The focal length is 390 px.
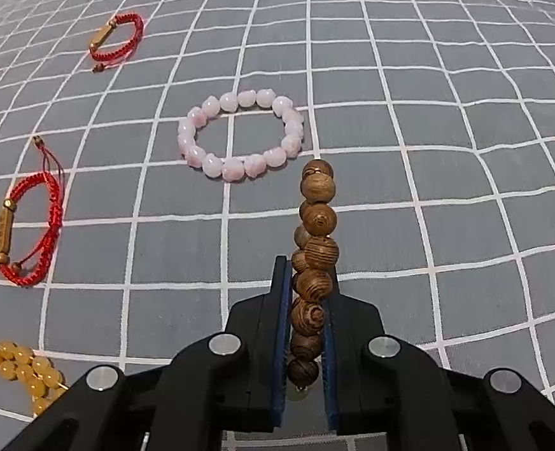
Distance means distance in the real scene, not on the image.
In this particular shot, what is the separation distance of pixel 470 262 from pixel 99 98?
0.261m

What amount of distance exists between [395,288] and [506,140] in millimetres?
123

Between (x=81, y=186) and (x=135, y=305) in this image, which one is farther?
(x=81, y=186)

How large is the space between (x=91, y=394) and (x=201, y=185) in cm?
15.6

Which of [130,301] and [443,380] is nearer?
[443,380]

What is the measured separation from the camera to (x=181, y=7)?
321 mm

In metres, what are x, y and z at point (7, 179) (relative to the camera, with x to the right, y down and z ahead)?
(-0.184, -0.024, 0.218)

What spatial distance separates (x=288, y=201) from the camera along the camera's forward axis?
0.657 feet

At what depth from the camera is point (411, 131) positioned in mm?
218

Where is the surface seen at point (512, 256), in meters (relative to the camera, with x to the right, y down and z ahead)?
(0.119, 0.019, 0.175)

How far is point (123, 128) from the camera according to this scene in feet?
0.769

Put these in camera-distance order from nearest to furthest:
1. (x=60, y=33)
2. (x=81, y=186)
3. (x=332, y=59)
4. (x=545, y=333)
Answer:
(x=545, y=333), (x=81, y=186), (x=332, y=59), (x=60, y=33)

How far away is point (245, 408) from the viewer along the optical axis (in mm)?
67

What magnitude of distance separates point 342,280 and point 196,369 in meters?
0.117

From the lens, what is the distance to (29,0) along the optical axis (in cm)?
39.3

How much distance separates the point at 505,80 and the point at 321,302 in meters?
0.237

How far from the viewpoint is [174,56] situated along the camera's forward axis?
27.4cm

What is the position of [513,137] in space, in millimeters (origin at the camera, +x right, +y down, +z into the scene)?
(148, -52, 209)

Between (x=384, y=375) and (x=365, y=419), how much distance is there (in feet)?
0.033

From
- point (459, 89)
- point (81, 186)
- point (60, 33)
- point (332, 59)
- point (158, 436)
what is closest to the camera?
point (158, 436)

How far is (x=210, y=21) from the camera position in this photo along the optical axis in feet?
0.986

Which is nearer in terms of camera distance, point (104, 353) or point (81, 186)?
point (104, 353)

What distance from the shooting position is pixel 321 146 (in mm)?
217
